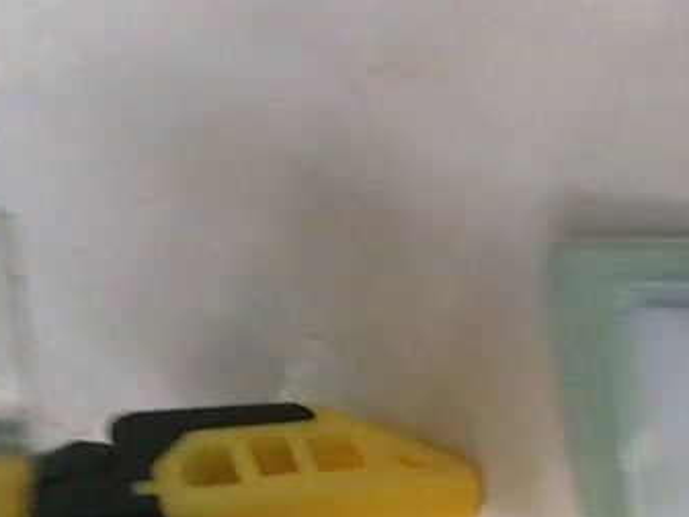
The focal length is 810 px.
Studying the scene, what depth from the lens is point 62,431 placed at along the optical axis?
0.859 ft

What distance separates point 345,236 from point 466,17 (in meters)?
0.050

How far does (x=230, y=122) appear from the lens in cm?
15.7

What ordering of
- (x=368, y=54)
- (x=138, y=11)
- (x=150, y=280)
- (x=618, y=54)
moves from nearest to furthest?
(x=618, y=54)
(x=368, y=54)
(x=138, y=11)
(x=150, y=280)

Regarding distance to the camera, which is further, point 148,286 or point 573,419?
point 148,286

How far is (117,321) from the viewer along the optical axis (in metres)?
0.214

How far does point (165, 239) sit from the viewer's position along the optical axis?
0.186 metres

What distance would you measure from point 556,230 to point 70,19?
0.110m

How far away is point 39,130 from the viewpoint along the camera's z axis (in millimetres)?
195

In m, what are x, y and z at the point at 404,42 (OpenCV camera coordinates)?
(0.010, -0.034, 0.126)

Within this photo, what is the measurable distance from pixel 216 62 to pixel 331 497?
82 millimetres

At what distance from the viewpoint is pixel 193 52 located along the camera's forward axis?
0.155 metres

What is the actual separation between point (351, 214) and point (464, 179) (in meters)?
0.026

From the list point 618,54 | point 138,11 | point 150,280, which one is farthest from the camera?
point 150,280

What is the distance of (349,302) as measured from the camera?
16.0cm

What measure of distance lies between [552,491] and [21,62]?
0.147 meters

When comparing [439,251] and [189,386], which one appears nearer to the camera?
[439,251]

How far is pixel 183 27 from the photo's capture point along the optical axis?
15.3 cm

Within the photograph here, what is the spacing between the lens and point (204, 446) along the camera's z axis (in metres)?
0.148

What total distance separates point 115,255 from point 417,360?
0.278 ft

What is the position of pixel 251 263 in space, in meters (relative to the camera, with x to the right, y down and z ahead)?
(-0.019, 0.001, 0.172)

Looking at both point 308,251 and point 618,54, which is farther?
point 308,251

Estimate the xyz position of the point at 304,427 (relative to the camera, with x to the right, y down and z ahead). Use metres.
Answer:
(-0.008, 0.033, 0.158)
